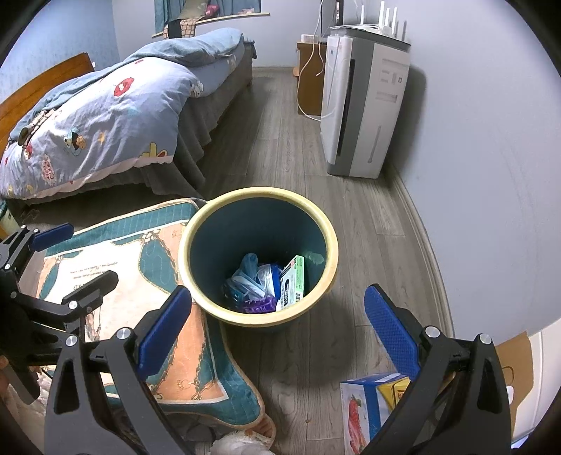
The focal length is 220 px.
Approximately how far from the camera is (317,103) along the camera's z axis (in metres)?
1.176

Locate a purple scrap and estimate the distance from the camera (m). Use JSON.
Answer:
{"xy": [259, 305], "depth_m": 0.458}

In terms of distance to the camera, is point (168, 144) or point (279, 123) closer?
point (168, 144)

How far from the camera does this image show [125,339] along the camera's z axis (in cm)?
5.8

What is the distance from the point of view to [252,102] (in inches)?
56.54

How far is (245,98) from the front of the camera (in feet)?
4.941

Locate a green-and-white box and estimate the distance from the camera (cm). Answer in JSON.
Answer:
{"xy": [293, 282], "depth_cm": 42.8}

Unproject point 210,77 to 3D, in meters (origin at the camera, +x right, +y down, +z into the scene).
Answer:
(-0.266, -0.598, 0.664)

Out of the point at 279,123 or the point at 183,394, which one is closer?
the point at 183,394

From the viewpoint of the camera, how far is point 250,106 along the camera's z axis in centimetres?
138.0

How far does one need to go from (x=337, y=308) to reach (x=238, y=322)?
1.154 ft

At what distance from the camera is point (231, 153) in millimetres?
973

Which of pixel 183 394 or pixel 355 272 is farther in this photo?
pixel 355 272

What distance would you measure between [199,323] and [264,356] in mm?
249

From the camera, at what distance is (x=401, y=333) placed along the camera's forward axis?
0.068 m

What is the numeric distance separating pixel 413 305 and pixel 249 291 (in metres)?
0.472

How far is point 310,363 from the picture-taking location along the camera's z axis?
441 millimetres

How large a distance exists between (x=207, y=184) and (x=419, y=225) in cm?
80.6

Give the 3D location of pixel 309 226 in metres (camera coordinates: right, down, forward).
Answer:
(0.060, -0.006, 0.404)
